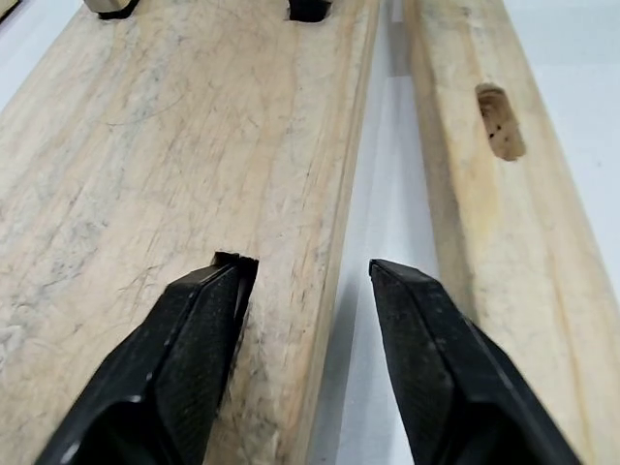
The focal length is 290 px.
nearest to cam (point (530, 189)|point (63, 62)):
point (530, 189)
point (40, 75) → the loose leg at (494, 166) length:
8.3 in
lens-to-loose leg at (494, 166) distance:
4.1 in
